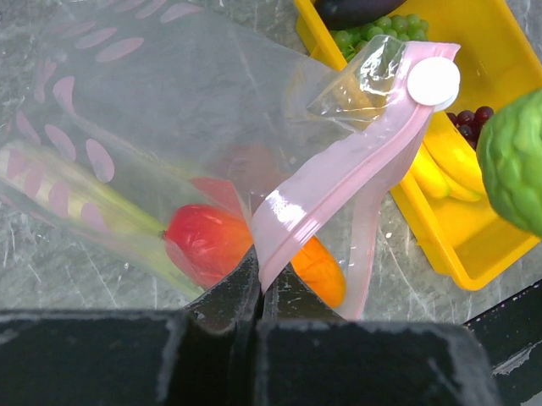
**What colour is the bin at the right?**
Bright yellow

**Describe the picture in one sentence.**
A gripper is at the opening of a clear, pink-edged bag with produce inside, on a grey marbled surface beside a yellow bin of fruit and vegetables.

**Which lies at a shorter distance from the camera: the point at (x=294, y=21) or the white-green leek at (x=63, y=190)?**
white-green leek at (x=63, y=190)

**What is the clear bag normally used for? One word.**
Storage

